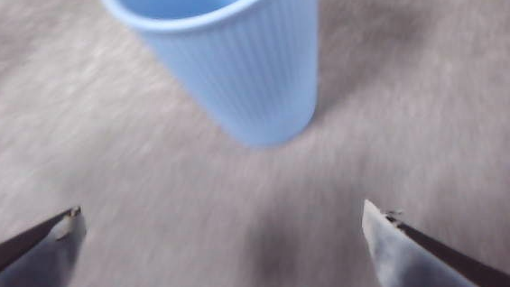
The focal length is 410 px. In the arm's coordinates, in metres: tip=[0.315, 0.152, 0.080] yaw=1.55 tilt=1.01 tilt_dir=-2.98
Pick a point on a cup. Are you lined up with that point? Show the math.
Cup: at (221, 24)
Going straight down, the gripper lands at: (267, 280)
Error right in the image ≈ 0.008 m, ignoring height (the point only appears left of the landing spot because of the viewpoint)
Error up in the image ≈ 0.050 m
Image right, in the arm's axes = (cos(yaw), sin(yaw)) = (cos(1.55), sin(1.55)) = (0.021, 1.000)
Image up, in the arm's axes = (-sin(yaw), cos(yaw)) = (-1.000, 0.021)
Move = error right × image right + error up × image up = 0.008 × (0.021, 1.000) + 0.050 × (-1.000, 0.021) = (-0.050, 0.009) m
New position = tip + move = (0.315, 0.152) + (-0.050, 0.009) = (0.265, 0.161) m
Distance to move = √((-0.050)² + 0.009²) = 0.051 m
Lined up (within 0.02 m)? 0.051 ≥ 0.02, so no
